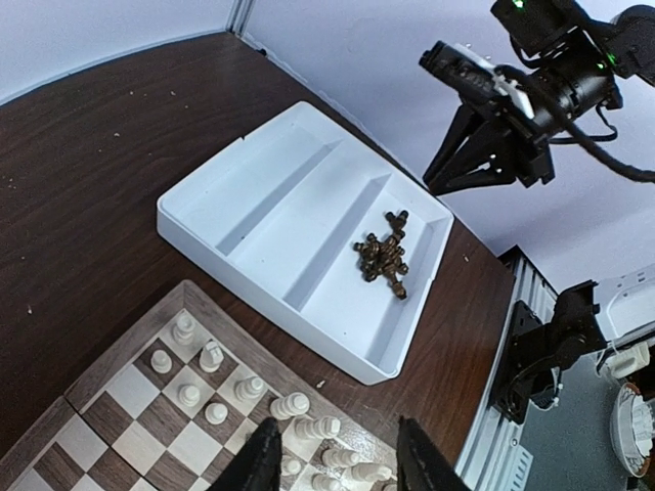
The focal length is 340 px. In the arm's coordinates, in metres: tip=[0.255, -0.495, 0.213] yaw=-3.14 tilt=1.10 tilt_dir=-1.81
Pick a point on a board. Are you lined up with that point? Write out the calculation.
Board: pixel (133, 421)
Where the gripper would land if lowered straight down: (234, 450)
Offset right in the picture ≈ -0.081 m
Offset up in the picture ≈ 0.006 m
Picture right, in the arm's axes = (cos(yaw), sin(yaw)) = (cos(-3.14), sin(-3.14)) = (-1.000, -0.002)
Picture up, in the arm's axes = (-sin(yaw), cos(yaw)) = (0.002, -1.000)
Move = offset right × picture right + offset up × picture up = -0.081 × (-1.000, -0.002) + 0.006 × (0.002, -1.000) = (0.081, -0.006) m
Goal = tip + move = (0.255, -0.495) + (0.081, -0.006) = (0.336, -0.501) m
Distance to move = √(0.081² + (-0.006)²) = 0.081 m
Lined up (within 0.02 m)? 0.081 ≥ 0.02, so no
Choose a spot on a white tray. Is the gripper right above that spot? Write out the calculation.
White tray: pixel (314, 209)
Where the gripper would land if lowered straight down: (234, 450)
Offset right in the picture ≈ 0.051 m
Offset up in the picture ≈ 0.269 m
Picture right, in the arm's axes = (cos(yaw), sin(yaw)) = (cos(-3.14), sin(-3.14)) = (-1.000, -0.002)
Picture up, in the arm's axes = (-sin(yaw), cos(yaw)) = (0.002, -1.000)
Move = offset right × picture right + offset up × picture up = 0.051 × (-1.000, -0.002) + 0.269 × (0.002, -1.000) = (-0.050, -0.269) m
Goal = tip + move = (0.255, -0.495) + (-0.050, -0.269) = (0.205, -0.764) m
Distance to move = √((-0.050)² + (-0.269)²) = 0.274 m
Lined up (within 0.02 m)? 0.274 ≥ 0.02, so no
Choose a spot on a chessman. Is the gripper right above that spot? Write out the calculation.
Chessman: pixel (381, 256)
Where the gripper would land if lowered straight down: (234, 450)
Offset right in the picture ≈ 0.135 m
Offset up in the picture ≈ 0.223 m
Picture right, in the arm's axes = (cos(yaw), sin(yaw)) = (cos(-3.14), sin(-3.14)) = (-1.000, -0.002)
Picture up, in the arm's axes = (-sin(yaw), cos(yaw)) = (0.002, -1.000)
Move = offset right × picture right + offset up × picture up = 0.135 × (-1.000, -0.002) + 0.223 × (0.002, -1.000) = (-0.135, -0.223) m
Goal = tip + move = (0.255, -0.495) + (-0.135, -0.223) = (0.120, -0.718) m
Distance to move = √((-0.135)² + (-0.223)²) = 0.261 m
Lined up (within 0.02 m)? 0.261 ≥ 0.02, so no
